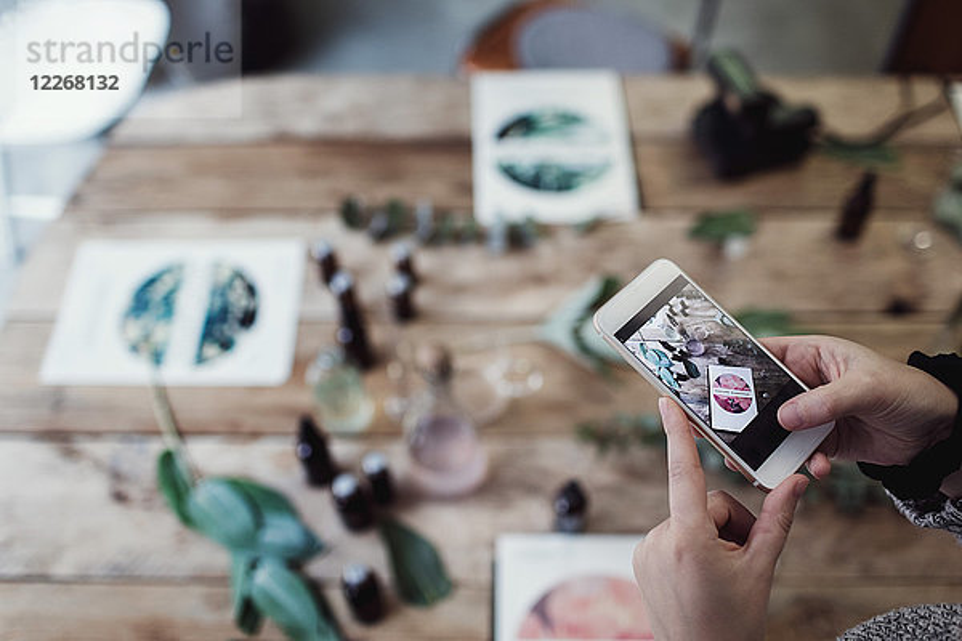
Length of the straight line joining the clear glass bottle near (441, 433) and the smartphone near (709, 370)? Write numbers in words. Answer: twenty-nine centimetres
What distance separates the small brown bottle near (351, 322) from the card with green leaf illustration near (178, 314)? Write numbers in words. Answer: sixteen centimetres
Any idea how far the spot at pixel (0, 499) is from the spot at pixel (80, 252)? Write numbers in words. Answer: twenty-four centimetres
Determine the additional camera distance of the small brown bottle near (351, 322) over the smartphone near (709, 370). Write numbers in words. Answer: twenty-seven centimetres
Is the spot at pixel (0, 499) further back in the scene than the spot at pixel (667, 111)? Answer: no
